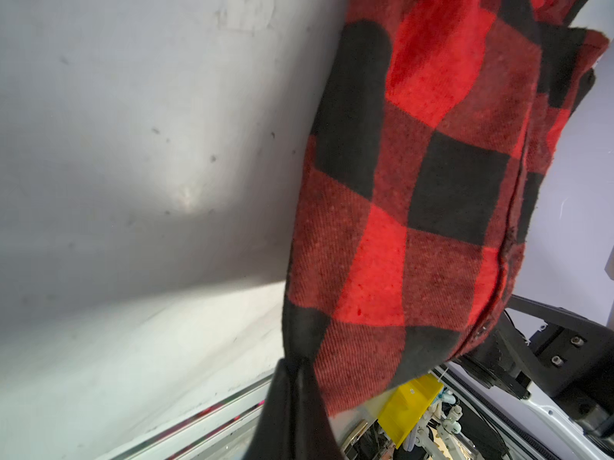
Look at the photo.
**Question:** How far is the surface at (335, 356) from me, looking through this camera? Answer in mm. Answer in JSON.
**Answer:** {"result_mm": 104}

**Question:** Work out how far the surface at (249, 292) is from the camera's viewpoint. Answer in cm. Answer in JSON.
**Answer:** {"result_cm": 12.8}

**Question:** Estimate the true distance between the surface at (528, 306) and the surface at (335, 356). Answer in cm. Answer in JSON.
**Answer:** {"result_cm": 22.8}

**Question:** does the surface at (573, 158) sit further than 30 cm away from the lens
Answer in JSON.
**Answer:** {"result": true}

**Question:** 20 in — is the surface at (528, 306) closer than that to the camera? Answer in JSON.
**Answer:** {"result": true}

